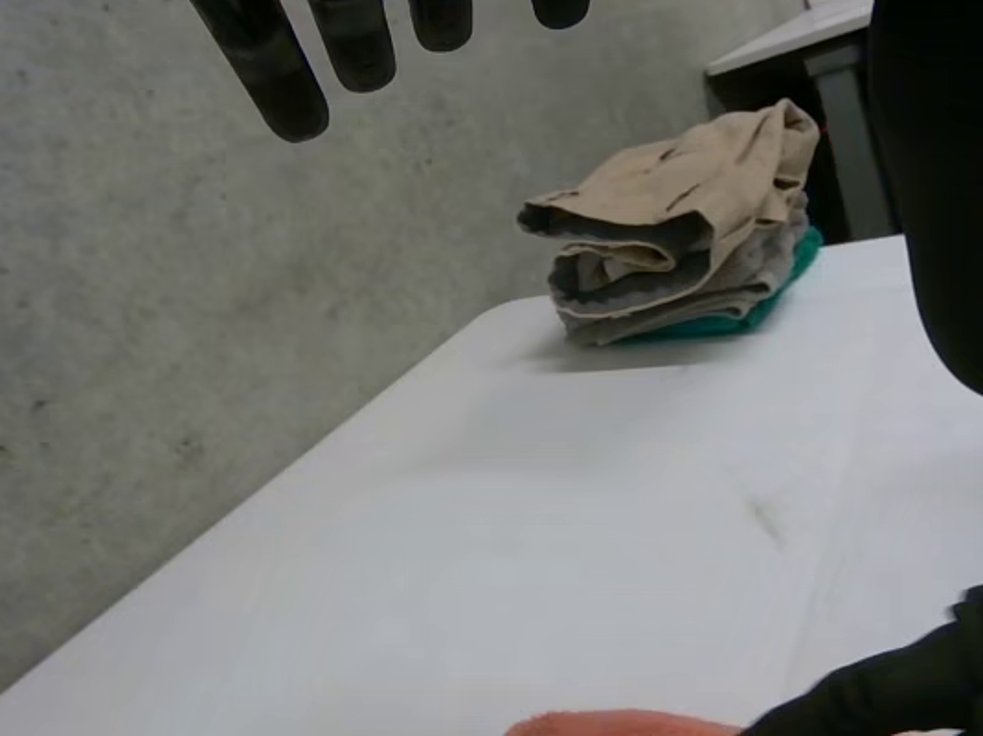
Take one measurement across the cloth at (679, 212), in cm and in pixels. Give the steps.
True span ≈ 25.7 cm
Endpoints: (553, 268), (811, 155)
Span in pixels = √((811 - 553)² + (268 - 155)²) = 282 px
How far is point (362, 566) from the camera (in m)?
0.490
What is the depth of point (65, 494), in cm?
55.9
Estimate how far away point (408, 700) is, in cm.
35.9
